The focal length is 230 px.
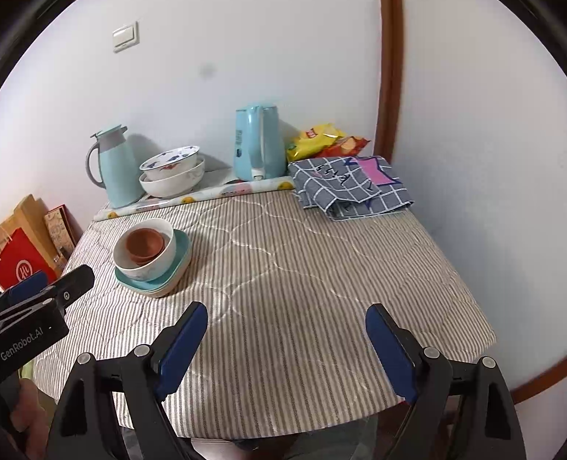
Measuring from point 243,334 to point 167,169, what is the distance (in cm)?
42.9

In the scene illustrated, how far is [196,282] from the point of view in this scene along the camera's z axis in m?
0.351

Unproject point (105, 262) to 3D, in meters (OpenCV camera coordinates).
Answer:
(-0.405, 0.065, 0.389)

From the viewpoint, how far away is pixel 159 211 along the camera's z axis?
52.0 centimetres

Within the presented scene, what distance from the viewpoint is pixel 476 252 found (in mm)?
389

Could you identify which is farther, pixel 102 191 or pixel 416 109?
pixel 102 191

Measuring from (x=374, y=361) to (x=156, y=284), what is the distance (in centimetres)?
34.1

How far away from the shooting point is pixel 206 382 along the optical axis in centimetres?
22.5

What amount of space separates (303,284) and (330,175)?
289 millimetres

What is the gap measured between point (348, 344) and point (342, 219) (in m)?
0.268

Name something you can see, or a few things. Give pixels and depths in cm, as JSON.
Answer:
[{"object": "table", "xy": [319, 288], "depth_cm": 33.8}]

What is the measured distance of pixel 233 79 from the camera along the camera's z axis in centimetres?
53.7

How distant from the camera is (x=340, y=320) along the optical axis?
0.293 meters

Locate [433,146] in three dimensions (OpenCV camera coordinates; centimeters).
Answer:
(41.0, -23.8, 49.1)

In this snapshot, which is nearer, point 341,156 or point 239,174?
point 341,156

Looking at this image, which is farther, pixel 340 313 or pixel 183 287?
pixel 183 287

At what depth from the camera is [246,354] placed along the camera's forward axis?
258 millimetres

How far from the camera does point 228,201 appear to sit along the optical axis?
1.752 feet
